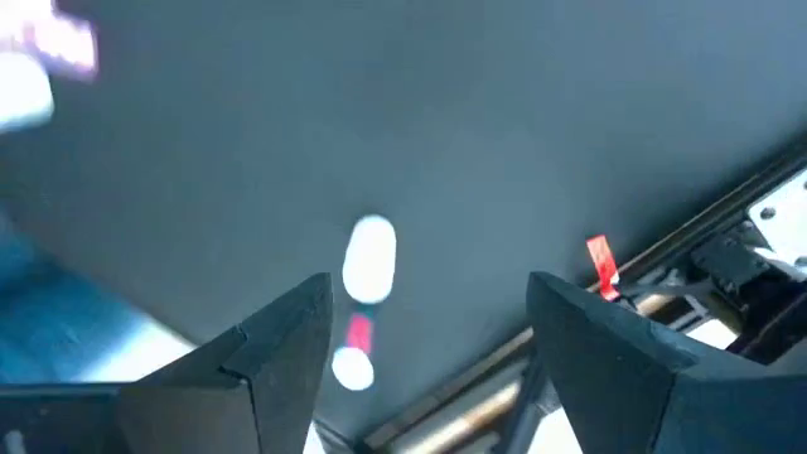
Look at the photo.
the white cap at (x=351, y=365) z distance from camera: 0.317 m.
the white cap at (x=351, y=365) span across: 0.032 m.
